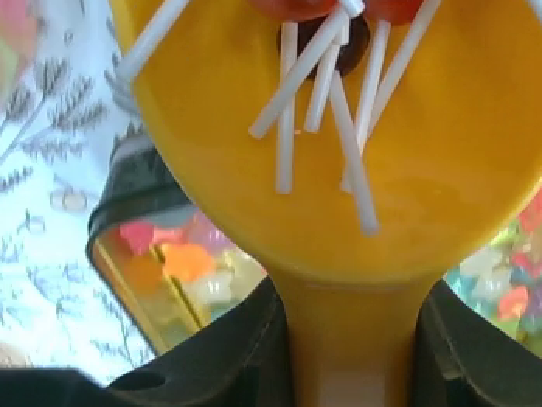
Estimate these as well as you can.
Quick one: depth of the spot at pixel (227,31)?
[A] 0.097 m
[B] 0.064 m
[A]
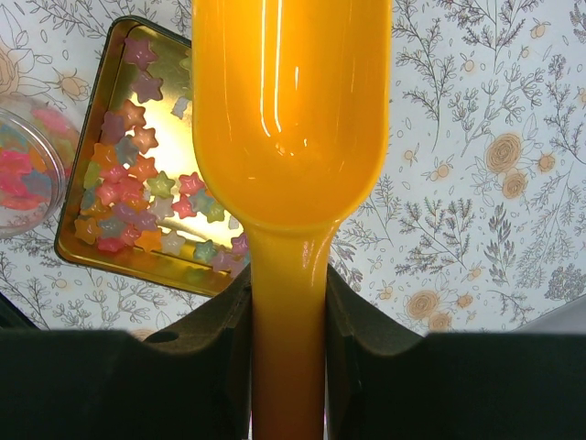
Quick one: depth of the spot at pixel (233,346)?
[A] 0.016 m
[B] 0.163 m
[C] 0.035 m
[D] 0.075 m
[D]
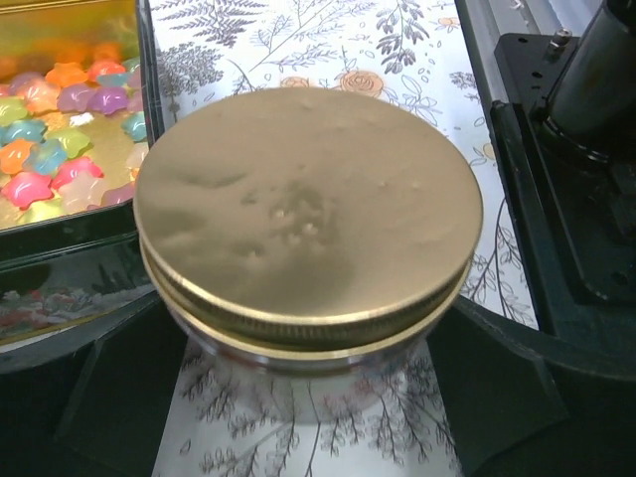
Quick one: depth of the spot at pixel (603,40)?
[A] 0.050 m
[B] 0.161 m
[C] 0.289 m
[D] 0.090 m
[B]
